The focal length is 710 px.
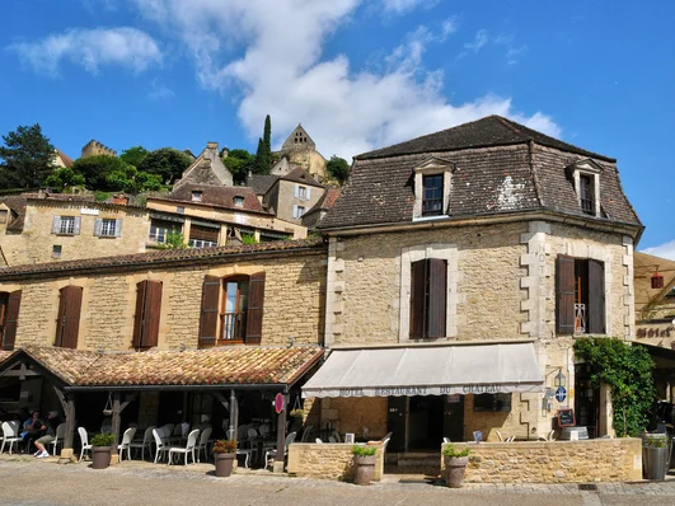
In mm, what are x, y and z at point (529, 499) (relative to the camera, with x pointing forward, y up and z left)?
(11179, -3894, -3039)

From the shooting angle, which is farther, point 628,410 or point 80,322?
point 80,322

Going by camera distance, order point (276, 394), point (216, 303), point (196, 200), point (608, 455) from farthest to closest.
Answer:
point (196, 200), point (216, 303), point (276, 394), point (608, 455)

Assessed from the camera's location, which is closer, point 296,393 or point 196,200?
point 296,393

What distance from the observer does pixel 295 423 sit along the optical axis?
52.1 feet

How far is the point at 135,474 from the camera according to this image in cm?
1459

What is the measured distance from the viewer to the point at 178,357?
58.6 ft

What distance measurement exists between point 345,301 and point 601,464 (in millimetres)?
6638

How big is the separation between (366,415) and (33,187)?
5919 centimetres

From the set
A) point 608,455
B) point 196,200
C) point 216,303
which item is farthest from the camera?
point 196,200

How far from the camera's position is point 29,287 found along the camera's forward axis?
2129 cm

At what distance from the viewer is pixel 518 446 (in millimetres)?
12640

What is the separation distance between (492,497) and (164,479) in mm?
6433

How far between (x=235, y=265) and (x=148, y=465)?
542 centimetres

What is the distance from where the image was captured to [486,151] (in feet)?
53.7

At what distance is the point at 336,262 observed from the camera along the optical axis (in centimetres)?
1678

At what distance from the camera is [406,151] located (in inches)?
673

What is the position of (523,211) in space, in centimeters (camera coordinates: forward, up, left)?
(1491, 87, -392)

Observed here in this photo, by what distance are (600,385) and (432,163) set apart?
609cm

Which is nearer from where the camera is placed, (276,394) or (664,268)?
(276,394)

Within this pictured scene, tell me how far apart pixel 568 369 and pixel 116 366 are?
10.9 m

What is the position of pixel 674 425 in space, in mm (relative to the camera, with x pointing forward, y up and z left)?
(16479, -4022, -7866)

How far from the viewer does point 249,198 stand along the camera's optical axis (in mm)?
53018
